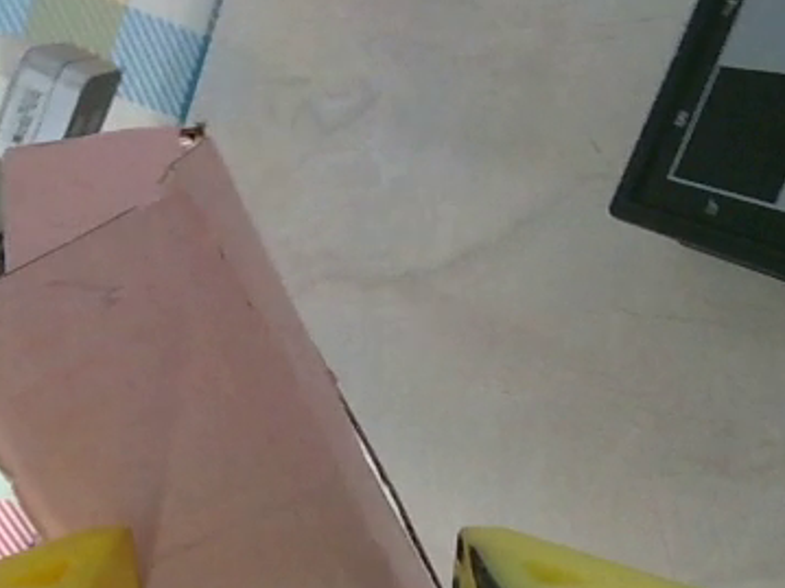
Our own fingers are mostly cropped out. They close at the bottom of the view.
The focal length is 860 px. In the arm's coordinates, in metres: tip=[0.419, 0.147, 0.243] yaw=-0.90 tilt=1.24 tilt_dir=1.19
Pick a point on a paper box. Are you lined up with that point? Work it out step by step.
Paper box: pixel (171, 377)
Going straight down, the gripper lands at: (294, 571)
Offset right in the picture ≈ 0.003 m
Offset up in the picture ≈ 0.018 m
Picture right, in the arm's axes = (cos(yaw), sin(yaw)) = (cos(-0.90), sin(-0.90)) = (0.622, -0.783)
Picture up, in the arm's axes = (-sin(yaw), cos(yaw)) = (0.783, 0.622)
Move = offset right × picture right + offset up × picture up = 0.003 × (0.622, -0.783) + 0.018 × (0.783, 0.622) = (0.016, 0.009) m
New position = tip + move = (0.419, 0.147) + (0.016, 0.009) = (0.435, 0.156) m
Length of the move = √(0.016² + 0.009²) = 0.018 m
Lined up (within 0.02 m)? 0.018 < 0.02, so yes
